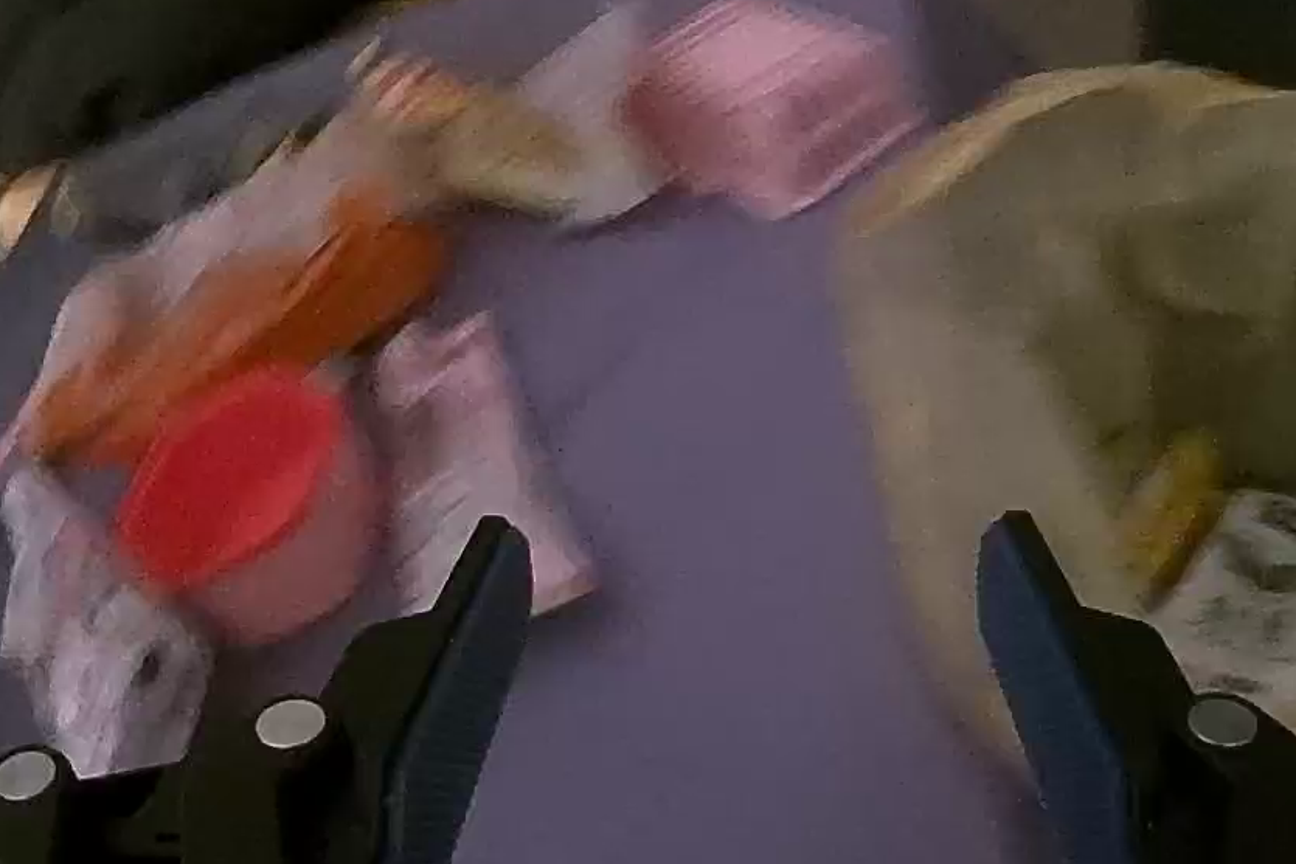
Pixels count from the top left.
* **the pink basket seen at (764,104) width, estimated:** 2.8 inches
